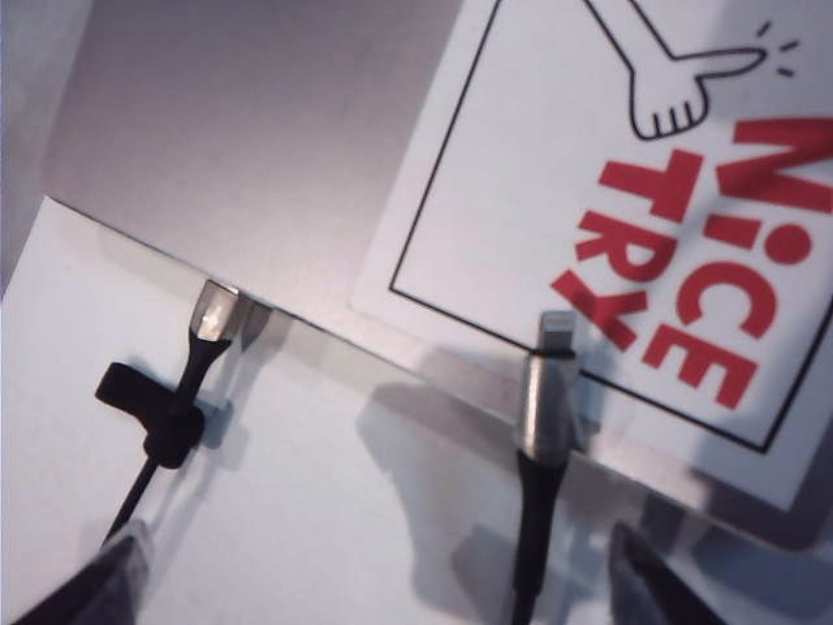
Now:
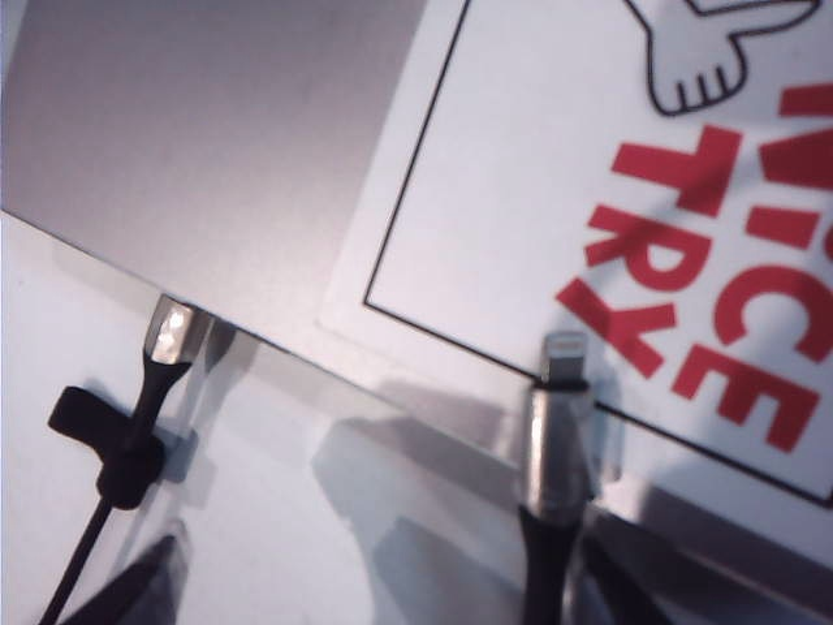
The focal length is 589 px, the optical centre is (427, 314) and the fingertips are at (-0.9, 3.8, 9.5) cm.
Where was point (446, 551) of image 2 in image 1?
[456, 506]
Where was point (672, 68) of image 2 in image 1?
[649, 102]
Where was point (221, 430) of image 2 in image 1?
[255, 401]
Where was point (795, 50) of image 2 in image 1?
[747, 90]
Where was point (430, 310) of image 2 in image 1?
[446, 295]
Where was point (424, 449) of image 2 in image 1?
[436, 418]
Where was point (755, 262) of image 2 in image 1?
[710, 259]
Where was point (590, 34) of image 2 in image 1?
[584, 71]
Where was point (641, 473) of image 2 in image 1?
[616, 427]
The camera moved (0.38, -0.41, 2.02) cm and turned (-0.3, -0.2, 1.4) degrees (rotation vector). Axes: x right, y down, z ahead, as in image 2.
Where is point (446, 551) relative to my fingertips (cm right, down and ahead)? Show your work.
Same point in image 1: (456, 506)
Lens distortion: small
With the camera's turn undone = (456, 506) rotated by (0.3, 0.2, -1.4) degrees = (463, 502)
Disparity in y = 502 - 551 = -49 px
Pixels from centre = 502 - 314 = 188 px
Depth = (focal length * move down - pixels from centre * move ahead) / disparity = (589 * (-0.41) - 188 * 2.02) / (-49) = (-241.49 - 379.76) / (-49) = -621.25 / (-49) = 12.7 cm
Right of the camera = (x - centre x) * depth / focal length = (446 - 427) * 12.7 / 589 = 0.4 cm
Down from the camera = (y - centre y) * depth / focal length = (551 - 314) * 12.7 / 589 = 5.1 cm
From the fingertips = (right, down, depth) - fingertips = (0.4, 5.1, 12.7) - (-0.9, 3.8, 9.5) = (1.3, 1.3, 3.2) cm
If I closed now, would that point be between the fingertips? no
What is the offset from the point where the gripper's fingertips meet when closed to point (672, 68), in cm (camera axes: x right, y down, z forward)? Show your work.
Same point in image 1: (649, 102)
Lens distortion: small
With the camera's turn undone = (649, 102) rotated by (0.3, 0.2, -1.4) degrees = (646, 93)
Disparity in x = 646 - 672 = -26 px
Pixels from centre = 646 - 427 = 219 px
Depth = (focal length * move right - pixels from centre * move ahead) / disparity = (589 * 0.38 - 219 * 2.02) / (-26) = (223.82 - 442.38) / (-26) = -218.56 / (-26) = 8.4 cm
Right of the camera = (x - centre x) * depth / focal length = (672 - 427) * 8.4 / 589 = 3.5 cm
Down from the camera = (y - centre y) * depth / focal length = (68 - 314) * 8.4 / 589 = -3.5 cm
From the fingertips = (right, down, depth) - fingertips = (3.5, -3.5, 8.4) - (-0.9, 3.8, 9.5) = (4.4, -7.3, -1.1) cm
If I closed now, would that point be between the fingertips? no
